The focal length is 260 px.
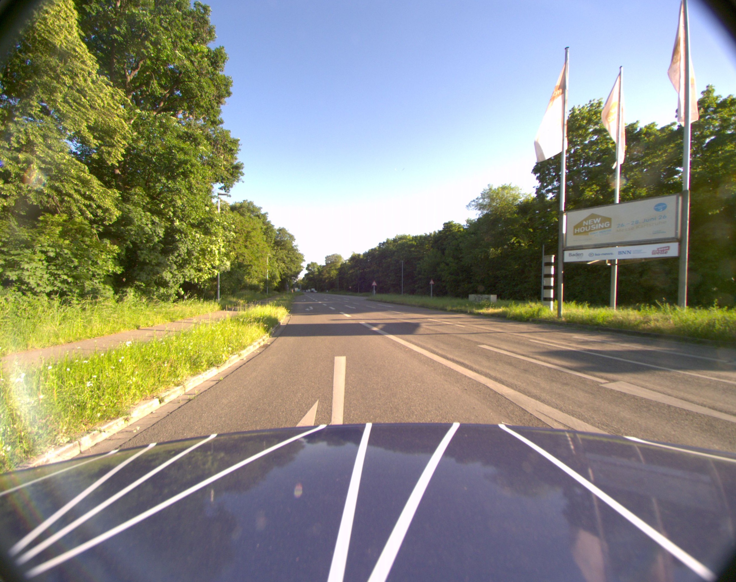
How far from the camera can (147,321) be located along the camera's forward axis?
10.2 m

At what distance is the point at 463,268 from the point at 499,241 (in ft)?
32.1

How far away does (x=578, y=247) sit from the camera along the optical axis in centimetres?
1036

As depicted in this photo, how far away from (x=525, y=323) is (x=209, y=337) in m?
12.1

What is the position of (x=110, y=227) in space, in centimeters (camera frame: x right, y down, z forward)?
(-1165, -300, 1164)

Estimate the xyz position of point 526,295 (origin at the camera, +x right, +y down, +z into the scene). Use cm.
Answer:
(1849, 17, 3041)

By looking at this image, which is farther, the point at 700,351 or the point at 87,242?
the point at 87,242

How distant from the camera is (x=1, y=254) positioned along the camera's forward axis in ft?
27.9

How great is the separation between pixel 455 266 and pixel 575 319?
3470 cm

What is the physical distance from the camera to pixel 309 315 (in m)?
17.0

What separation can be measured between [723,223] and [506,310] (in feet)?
66.0

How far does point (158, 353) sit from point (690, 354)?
38.5 ft

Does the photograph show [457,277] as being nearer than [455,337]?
No

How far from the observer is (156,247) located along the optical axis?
41.3 feet

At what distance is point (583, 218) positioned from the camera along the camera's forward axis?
33.6 ft

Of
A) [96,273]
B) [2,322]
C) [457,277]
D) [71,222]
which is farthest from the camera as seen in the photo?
[457,277]

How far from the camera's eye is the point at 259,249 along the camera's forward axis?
180 feet

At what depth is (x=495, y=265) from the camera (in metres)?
35.2

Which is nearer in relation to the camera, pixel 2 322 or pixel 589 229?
pixel 2 322

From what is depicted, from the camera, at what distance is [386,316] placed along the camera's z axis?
16.1 meters

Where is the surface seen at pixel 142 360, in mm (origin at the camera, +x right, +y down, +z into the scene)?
(-4209, 1234, 4802)

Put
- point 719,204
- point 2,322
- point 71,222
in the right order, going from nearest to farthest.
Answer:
point 2,322 → point 71,222 → point 719,204

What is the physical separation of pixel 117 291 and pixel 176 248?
3.21m
